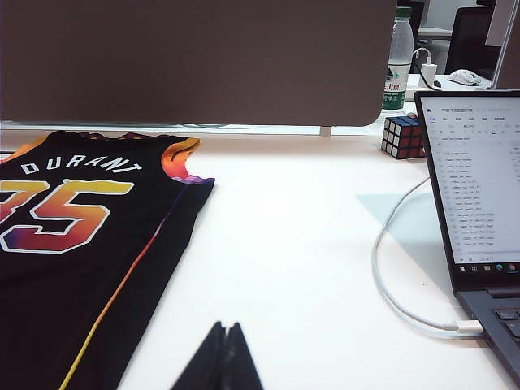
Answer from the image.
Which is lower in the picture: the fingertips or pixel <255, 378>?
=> pixel <255, 378>
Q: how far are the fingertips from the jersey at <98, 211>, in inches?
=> 16.7
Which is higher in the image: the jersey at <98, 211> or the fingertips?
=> the jersey at <98, 211>
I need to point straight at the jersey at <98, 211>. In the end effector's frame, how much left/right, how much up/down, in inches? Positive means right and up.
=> -8.2, -7.2
